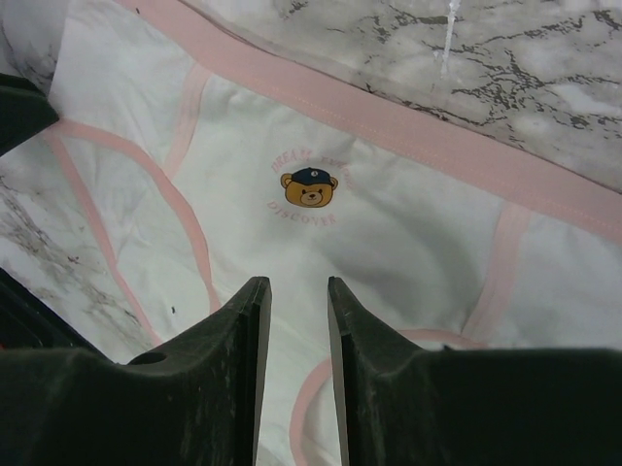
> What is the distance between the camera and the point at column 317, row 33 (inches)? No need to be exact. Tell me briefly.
About 6 in from the camera.
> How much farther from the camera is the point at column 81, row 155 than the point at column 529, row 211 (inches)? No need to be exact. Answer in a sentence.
The point at column 81, row 155 is 4 in farther back.
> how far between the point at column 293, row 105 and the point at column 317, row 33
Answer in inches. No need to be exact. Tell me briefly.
Roughly 1 in.
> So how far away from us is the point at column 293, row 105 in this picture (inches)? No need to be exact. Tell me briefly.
Depth: 6 in.
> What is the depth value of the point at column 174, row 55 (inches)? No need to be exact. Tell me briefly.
Maybe 7 in.
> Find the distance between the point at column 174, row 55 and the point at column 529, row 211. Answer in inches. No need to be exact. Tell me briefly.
Around 6 in, point to point.
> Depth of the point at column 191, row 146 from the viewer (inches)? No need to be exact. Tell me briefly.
7 in or so.
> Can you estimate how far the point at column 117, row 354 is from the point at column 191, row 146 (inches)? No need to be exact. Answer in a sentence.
The distance is about 8 in.
